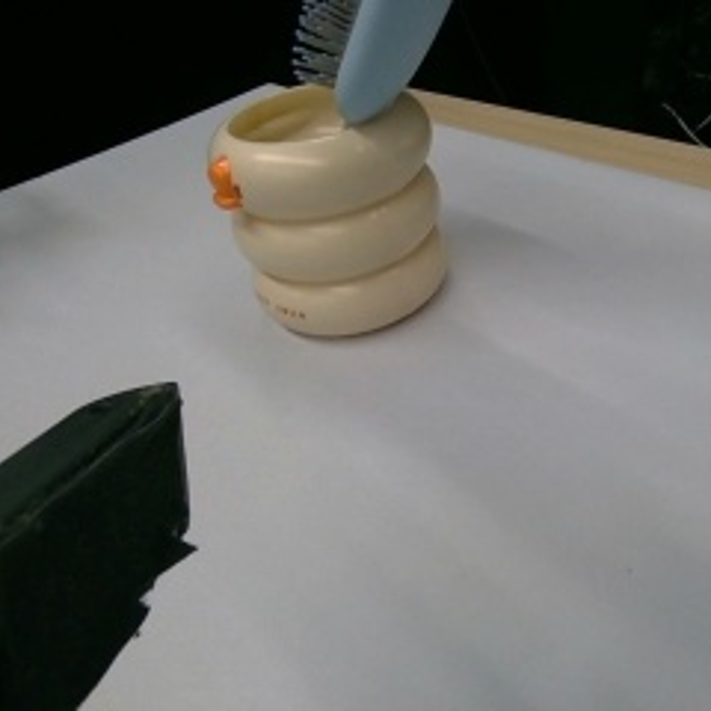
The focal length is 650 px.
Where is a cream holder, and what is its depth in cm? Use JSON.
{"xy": [327, 188], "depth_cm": 26.5}
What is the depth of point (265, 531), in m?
0.24
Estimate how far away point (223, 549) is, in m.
0.23
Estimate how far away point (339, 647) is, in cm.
19.9
